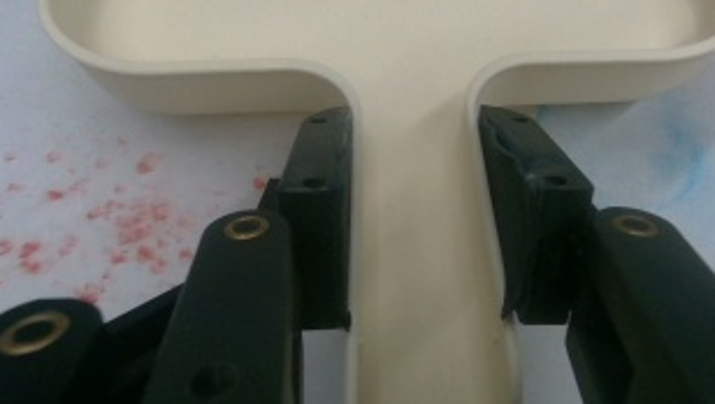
70 mm — is the pan near x=407, y=10 closer than that to the camera? -> nope
In terms of distance from the camera, does the surface at x=203, y=121 exceed the surface at x=68, y=340? -> yep
Report the depth value at the surface at x=66, y=284. Measure in millimetres. -> 133 mm
Depth of the surface at x=421, y=207 from the viewer? Measure in millimetres. -> 107 mm
